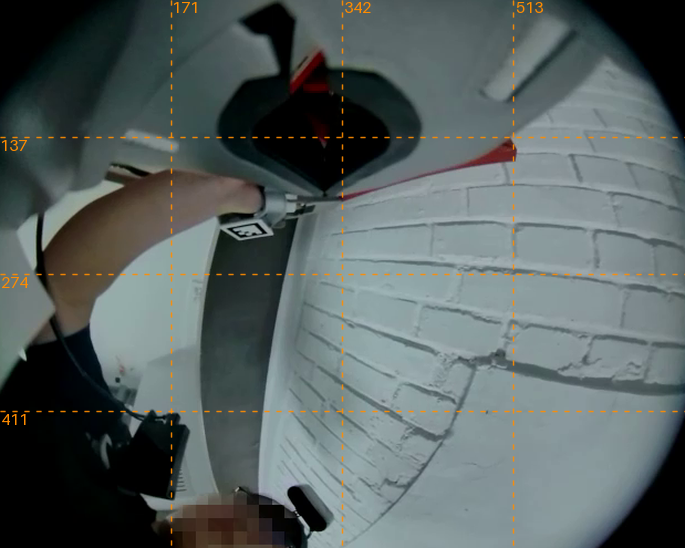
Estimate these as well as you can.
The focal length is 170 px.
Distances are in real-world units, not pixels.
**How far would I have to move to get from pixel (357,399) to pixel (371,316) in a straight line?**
Looks like 17.3 cm.

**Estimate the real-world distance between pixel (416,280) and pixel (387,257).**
About 7.3 cm.

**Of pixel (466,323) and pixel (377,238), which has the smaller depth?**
Looks like pixel (466,323).

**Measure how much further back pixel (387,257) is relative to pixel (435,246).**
It's 5.9 cm deeper.

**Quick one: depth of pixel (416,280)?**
26.8 cm.

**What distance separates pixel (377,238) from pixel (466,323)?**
It's about 22.3 cm.

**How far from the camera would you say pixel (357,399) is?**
28.8 cm or so.

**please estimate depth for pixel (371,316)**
31.5 cm or so.

